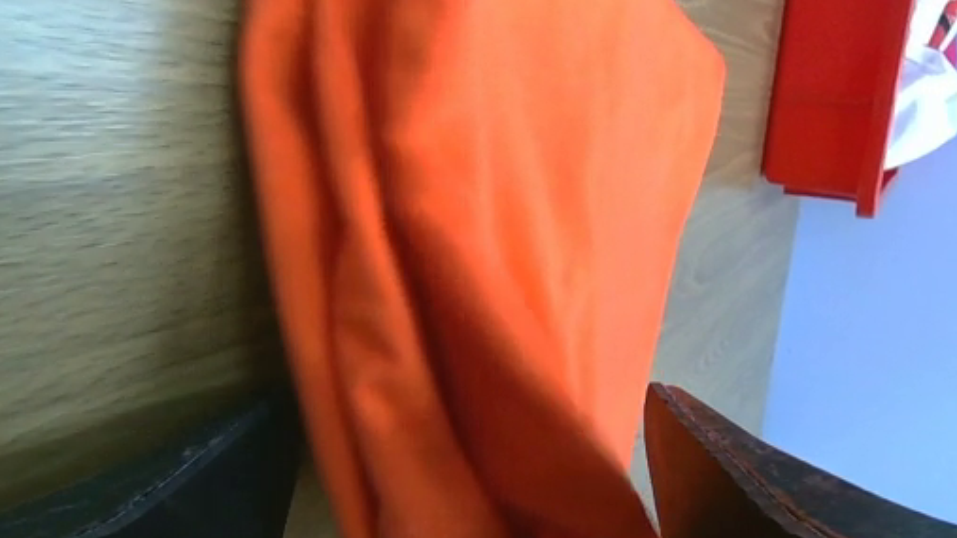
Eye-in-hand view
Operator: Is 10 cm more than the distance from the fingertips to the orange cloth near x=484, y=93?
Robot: Yep
